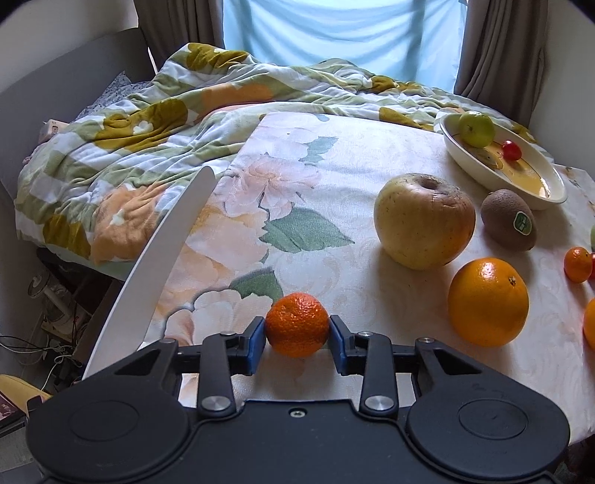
How much distance separates the camera from the spot at (218,403) in metres? Number only.
Answer: 0.060
Estimate how far from the lens the spot at (217,97) is. Report lengths in metres. Number only.
Answer: 0.735
Give a pixel on the tabletop, and its distance along the optical axis in metres.
Answer: (297,178), 0.254m
